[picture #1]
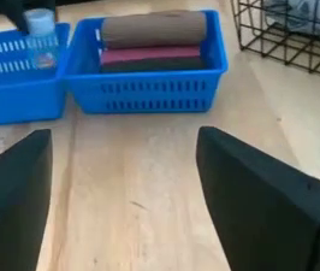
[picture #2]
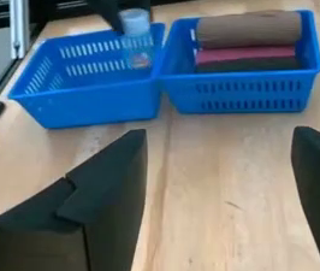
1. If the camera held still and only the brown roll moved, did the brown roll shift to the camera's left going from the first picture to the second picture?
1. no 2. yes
1.
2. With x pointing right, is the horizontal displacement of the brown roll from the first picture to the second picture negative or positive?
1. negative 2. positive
2.
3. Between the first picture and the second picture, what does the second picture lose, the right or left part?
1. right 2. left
1.
